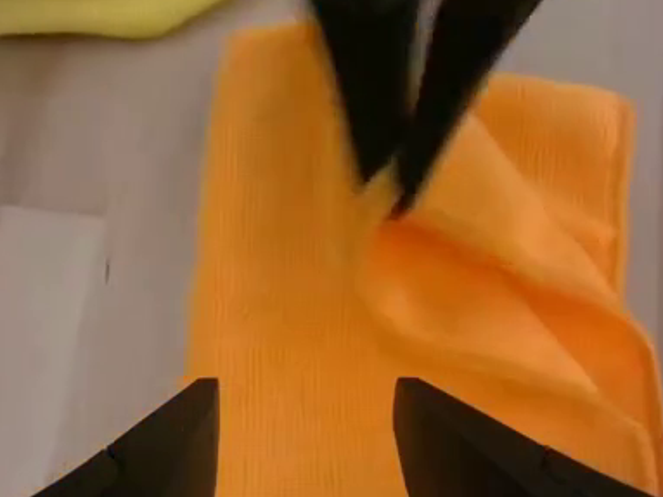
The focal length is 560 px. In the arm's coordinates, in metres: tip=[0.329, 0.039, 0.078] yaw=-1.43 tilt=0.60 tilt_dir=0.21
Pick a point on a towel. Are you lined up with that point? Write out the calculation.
Towel: at (284, 300)
Spot straight below the gripper: (306, 413)
Gap right in the image ≈ -0.007 m
Gap up in the image ≈ 0.036 m
Image right, in the arm's axes = (cos(yaw), sin(yaw)) = (cos(-1.43), sin(-1.43)) = (0.140, -0.990)
Image up, in the arm's axes = (-sin(yaw), cos(yaw)) = (0.990, 0.140)
Move = gap right × image right + gap up × image up = -0.007 × (0.140, -0.990) + 0.036 × (0.990, 0.140) = (0.035, 0.012) m
Goal = tip + move = (0.329, 0.039) + (0.035, 0.012) = (0.364, 0.051) m
Length of the move = √(0.035² + 0.012²) = 0.037 m
Lined up (within 0.02 m)? 0.037 ≥ 0.02, so no
